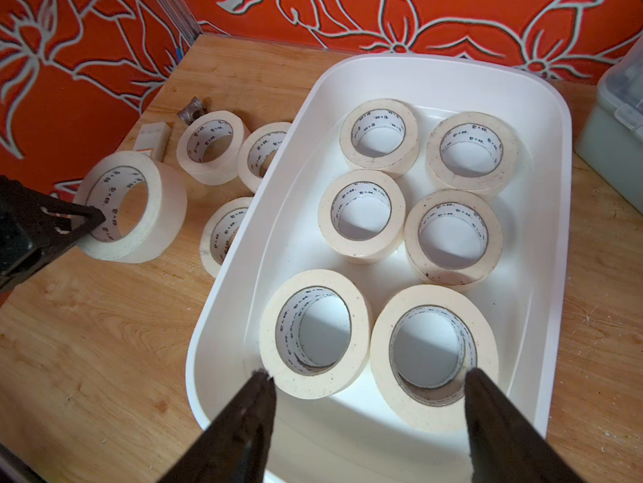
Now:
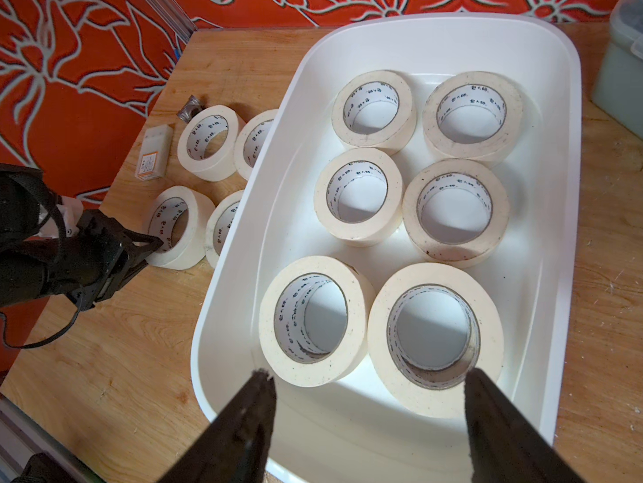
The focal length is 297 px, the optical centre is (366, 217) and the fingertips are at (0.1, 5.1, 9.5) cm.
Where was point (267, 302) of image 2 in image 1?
[270, 312]
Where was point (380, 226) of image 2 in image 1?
[383, 246]
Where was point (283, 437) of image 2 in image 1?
[278, 448]
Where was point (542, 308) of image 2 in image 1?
[532, 334]
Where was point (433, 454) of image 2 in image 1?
[424, 471]
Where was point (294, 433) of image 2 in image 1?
[287, 446]
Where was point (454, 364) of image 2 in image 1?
[448, 383]
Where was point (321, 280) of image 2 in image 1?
[322, 294]
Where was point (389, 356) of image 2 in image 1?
[390, 372]
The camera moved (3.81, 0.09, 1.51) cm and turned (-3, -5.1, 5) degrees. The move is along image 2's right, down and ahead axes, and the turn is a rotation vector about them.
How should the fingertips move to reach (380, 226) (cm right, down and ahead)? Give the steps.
In image 1: (383, 246)
Lens distortion: small
Corrected for the turn = (383, 246) rotated by (3, 5.1, -5) degrees = (411, 228)
Shift in x = 411 - 380 = 31 px
Pixels from centre = 411 - 366 = 45 px
Depth = (focal length * move right - pixels from centre * move ahead) / shift = (297 * 3.81 - 45 * 1.51) / 31 = (1131.57 - 67.95) / 31 = 1063.62 / 31 = 34.3 cm
Right of the camera = (x - centre x) * depth / focal length = (380 - 366) * 34.3 / 297 = 1.6 cm
Down from the camera = (y - centre y) * depth / focal length = (226 - 217) * 34.3 / 297 = 1.0 cm
Offset = (right, down, depth) - fingertips = (1.6, 1.0, 34.3) - (0.1, 5.1, 9.5) = (1.5, -4.1, 24.8) cm
If I closed now, would that point be between the fingertips? no
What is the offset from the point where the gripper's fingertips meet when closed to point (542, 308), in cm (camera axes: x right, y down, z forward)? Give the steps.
In image 1: (532, 334)
Lens distortion: small
Corrected for the turn = (532, 334) rotated by (3, 5.1, -5) degrees = (575, 306)
Shift in x = 575 - 542 = 33 px
Pixels from centre = 575 - 366 = 209 px
Depth = (focal length * move right - pixels from centre * move ahead) / shift = (297 * 3.81 - 209 * 1.51) / 33 = (1131.57 - 315.59) / 33 = 815.98 / 33 = 24.7 cm
Right of the camera ~ 14.6 cm
Down from the camera ~ 7.1 cm
Offset = (right, down, depth) - fingertips = (14.6, 7.1, 24.7) - (0.1, 5.1, 9.5) = (14.5, 2.0, 15.2) cm
If I closed now, would that point be between the fingertips? no
